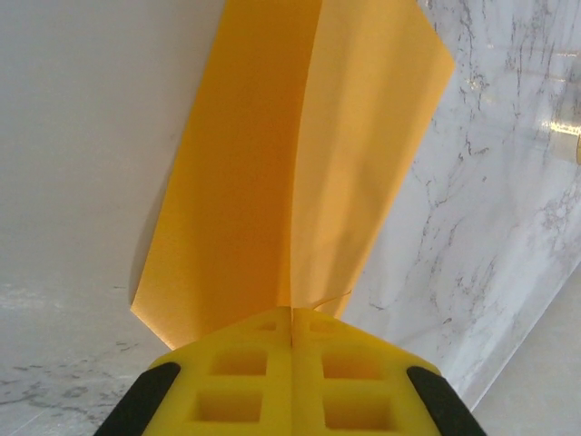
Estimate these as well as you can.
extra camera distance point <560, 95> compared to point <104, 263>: 0.128m.
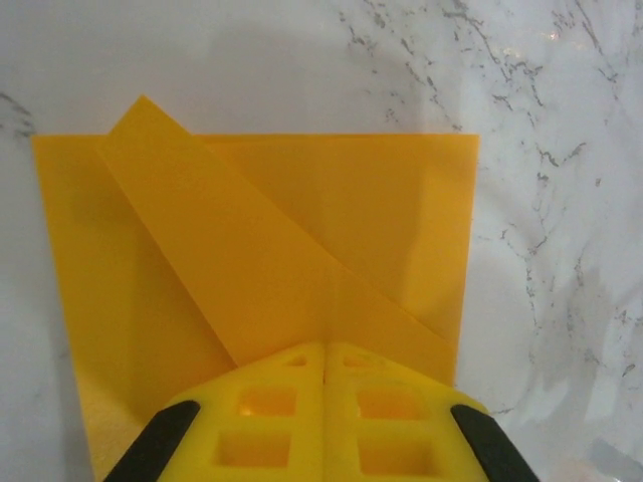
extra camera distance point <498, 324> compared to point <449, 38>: 0.038m.
